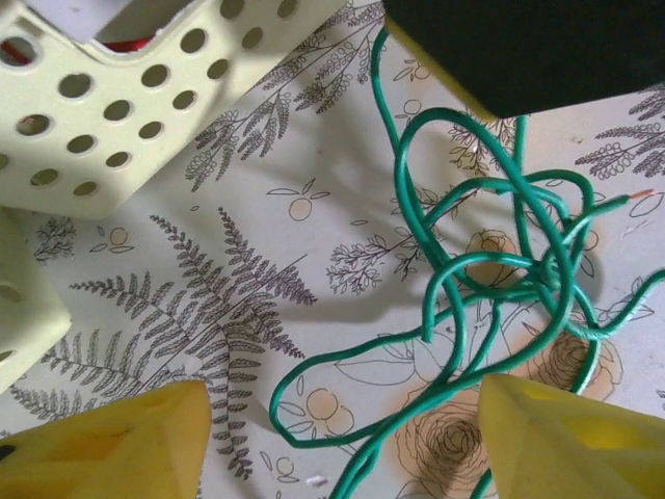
depth to the spot at (x=480, y=33) (cm):
7
sensor-to-spot at (x=300, y=425) distance (cm):
14
the spot at (x=59, y=33) vs the spot at (x=16, y=153) closest:
spot at (x=59, y=33)
dist the spot at (x=16, y=153) to the spot at (x=85, y=450) (cm):
8
depth to the spot at (x=85, y=450) (cm):
7
